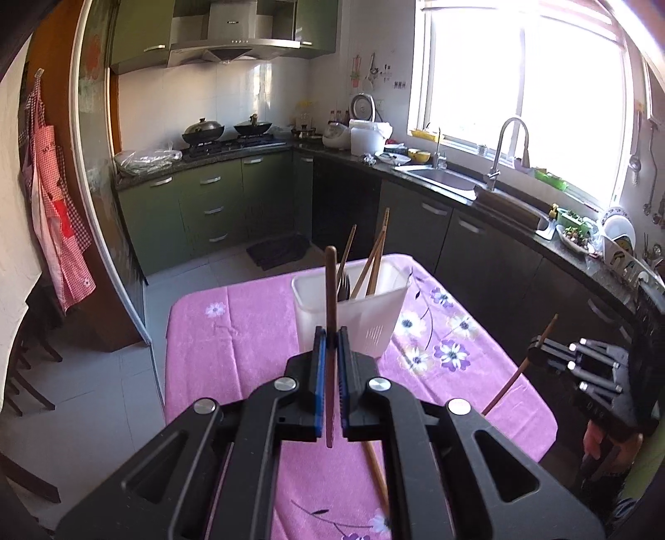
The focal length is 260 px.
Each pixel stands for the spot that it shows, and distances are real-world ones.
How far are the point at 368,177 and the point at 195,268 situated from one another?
140.0 centimetres

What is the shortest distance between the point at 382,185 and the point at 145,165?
4.734ft

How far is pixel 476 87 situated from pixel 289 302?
5.491 ft

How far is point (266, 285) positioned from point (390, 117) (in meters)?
1.634

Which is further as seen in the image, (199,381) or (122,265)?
(122,265)

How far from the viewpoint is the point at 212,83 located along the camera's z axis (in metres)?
1.483

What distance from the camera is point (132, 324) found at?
1.052 meters

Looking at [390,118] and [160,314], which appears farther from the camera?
[390,118]

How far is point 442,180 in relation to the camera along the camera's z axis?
4.077ft

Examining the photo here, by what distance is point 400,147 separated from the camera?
1362mm

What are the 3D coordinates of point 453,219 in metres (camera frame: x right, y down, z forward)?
(0.488, -0.211, 0.913)

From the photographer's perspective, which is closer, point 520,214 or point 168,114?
point 520,214

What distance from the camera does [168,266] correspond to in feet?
5.284

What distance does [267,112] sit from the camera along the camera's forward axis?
6.301ft

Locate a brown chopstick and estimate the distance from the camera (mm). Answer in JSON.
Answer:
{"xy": [331, 291], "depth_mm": 121}

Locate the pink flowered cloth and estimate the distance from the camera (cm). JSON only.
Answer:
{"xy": [233, 332], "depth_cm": 43.0}

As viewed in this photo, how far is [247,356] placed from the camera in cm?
39.4

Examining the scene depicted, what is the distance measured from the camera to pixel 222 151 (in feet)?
4.950

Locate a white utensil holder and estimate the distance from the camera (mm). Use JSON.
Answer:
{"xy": [366, 316], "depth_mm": 309}

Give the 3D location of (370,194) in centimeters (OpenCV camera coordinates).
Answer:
(21.0, -40.0, 125.3)
